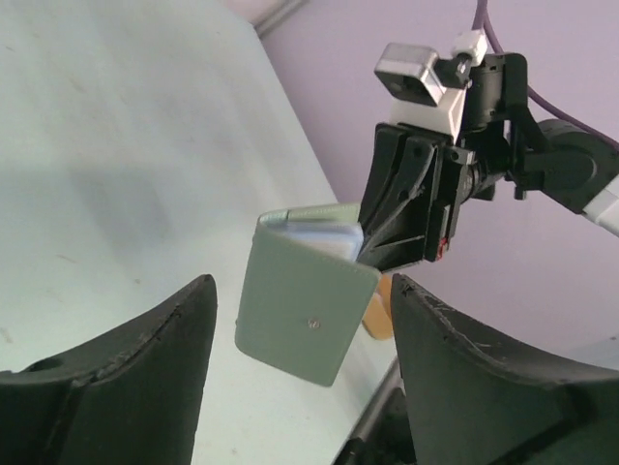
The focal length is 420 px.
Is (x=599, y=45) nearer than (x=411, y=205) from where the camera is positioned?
No

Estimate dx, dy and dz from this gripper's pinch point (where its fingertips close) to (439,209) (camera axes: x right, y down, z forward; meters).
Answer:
(0.099, -0.035, 0.162)

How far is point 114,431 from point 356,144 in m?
0.81

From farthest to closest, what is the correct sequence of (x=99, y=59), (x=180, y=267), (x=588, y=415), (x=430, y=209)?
(x=99, y=59), (x=180, y=267), (x=430, y=209), (x=588, y=415)

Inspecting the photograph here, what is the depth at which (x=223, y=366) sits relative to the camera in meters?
0.38

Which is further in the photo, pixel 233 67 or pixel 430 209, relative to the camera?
pixel 233 67

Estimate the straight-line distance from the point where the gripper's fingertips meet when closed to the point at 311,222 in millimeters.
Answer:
111

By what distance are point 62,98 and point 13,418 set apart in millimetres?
377

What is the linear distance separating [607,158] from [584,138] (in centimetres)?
2.4

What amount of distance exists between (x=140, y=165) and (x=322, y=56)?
57.3 cm

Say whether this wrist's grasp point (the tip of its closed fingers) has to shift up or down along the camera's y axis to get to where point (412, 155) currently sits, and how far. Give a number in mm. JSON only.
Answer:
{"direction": "up", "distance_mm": 73}

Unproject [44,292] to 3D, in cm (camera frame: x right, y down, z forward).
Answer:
(-17.4, 3.9, 27.0)

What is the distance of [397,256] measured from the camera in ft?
1.06

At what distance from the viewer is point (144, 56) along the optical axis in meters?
0.48

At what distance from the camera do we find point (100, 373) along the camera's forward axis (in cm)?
6.6

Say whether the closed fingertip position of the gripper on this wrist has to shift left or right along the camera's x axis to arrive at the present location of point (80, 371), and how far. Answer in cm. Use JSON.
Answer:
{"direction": "left", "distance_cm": 3.5}

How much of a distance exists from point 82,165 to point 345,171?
1.920ft

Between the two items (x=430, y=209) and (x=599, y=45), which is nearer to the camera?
(x=430, y=209)

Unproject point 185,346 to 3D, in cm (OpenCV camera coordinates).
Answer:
(-3.3, 3.0, 10.8)

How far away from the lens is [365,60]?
0.82 m

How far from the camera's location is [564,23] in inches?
26.88

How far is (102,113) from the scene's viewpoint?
0.38 meters

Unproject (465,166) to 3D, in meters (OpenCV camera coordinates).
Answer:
(0.114, -0.048, 0.303)

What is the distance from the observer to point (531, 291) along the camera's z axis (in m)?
0.75

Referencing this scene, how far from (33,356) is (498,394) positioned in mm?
272

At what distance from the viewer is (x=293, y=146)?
742mm

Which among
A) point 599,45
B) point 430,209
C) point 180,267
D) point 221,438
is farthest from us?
point 599,45
